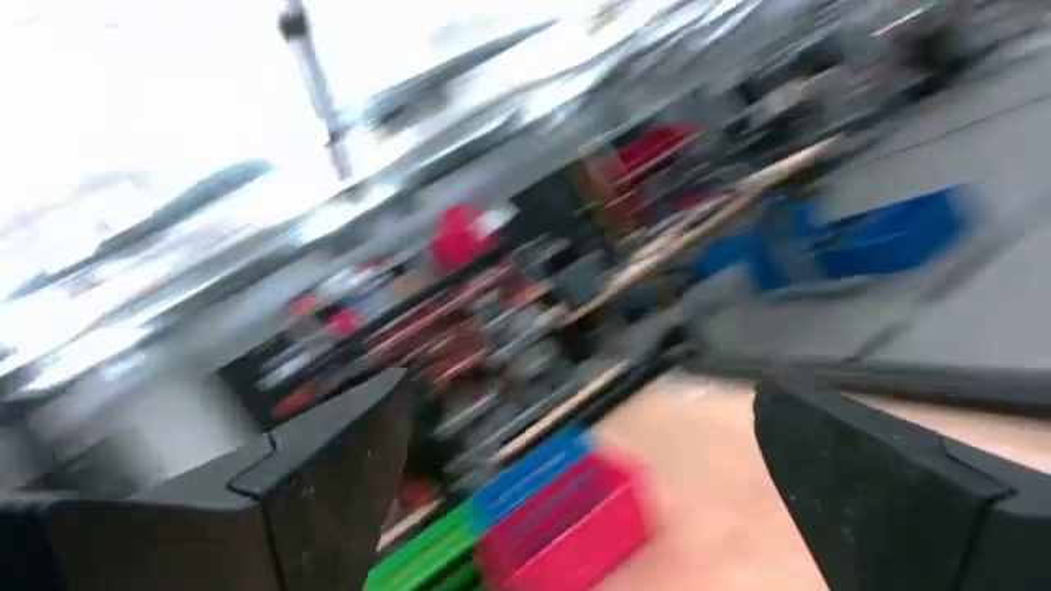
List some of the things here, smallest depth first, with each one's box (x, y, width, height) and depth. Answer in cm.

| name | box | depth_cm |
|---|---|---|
| red plastic basket | [476, 453, 176, 138] | 43.3 |
| blue plastic basket | [471, 428, 119, 102] | 60.2 |

